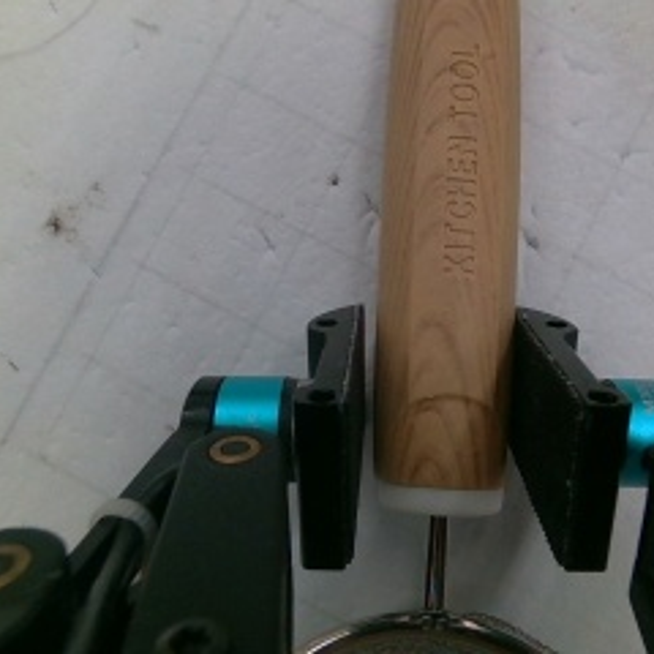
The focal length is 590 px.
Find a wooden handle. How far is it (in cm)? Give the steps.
Pixel: (453, 110)
Opposite edges: (383, 241), (517, 247)
Apparent size = sqrt((517 - 383)**2 + (247 - 241)**2) = 134 px
Real size ~ 2.0 cm
Distance from the camera = focal length * real size / apparent size = 590 * 2.0 / 134 = 8.8 cm
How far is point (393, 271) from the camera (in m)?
0.09
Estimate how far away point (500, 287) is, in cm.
8.4
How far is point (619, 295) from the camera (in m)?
0.11
